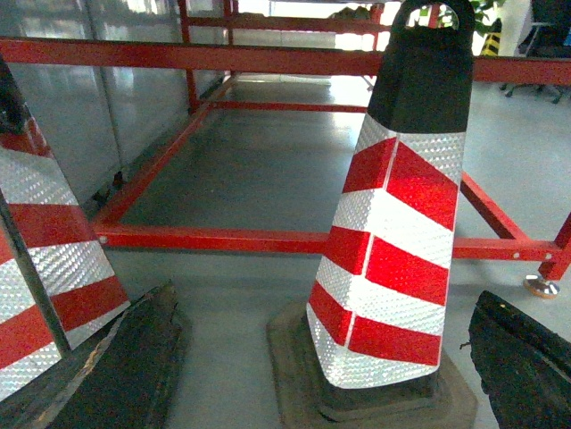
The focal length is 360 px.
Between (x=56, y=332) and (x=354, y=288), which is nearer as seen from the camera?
(x=56, y=332)

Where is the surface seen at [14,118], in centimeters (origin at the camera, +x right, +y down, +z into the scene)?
(-33.2, -12.5, 42.8)

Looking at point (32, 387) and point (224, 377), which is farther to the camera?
point (224, 377)

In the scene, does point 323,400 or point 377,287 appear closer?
point 377,287

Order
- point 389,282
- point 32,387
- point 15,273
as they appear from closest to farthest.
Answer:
point 32,387, point 15,273, point 389,282

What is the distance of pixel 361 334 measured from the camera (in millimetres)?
545

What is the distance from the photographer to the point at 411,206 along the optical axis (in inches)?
18.36

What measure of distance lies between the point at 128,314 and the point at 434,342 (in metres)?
0.597

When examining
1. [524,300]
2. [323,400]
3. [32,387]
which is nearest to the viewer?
[32,387]

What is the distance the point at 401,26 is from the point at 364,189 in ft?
0.658

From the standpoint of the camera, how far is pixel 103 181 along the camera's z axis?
1.193 m

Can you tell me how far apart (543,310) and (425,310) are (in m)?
0.552

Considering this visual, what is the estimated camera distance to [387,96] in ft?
1.430

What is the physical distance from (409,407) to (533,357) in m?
0.643

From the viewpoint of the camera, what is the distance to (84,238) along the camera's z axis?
1.758 ft

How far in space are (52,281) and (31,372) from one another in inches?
4.69

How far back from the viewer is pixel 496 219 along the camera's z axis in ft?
3.279

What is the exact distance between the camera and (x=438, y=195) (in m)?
0.467

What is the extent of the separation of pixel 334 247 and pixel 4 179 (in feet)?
1.466

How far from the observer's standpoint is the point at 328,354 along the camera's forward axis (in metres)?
0.590

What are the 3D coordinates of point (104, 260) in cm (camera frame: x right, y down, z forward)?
(-30.4, 6.0, 57.8)

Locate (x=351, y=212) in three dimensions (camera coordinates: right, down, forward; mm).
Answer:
(84, -16, 529)

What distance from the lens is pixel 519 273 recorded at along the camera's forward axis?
1012 millimetres
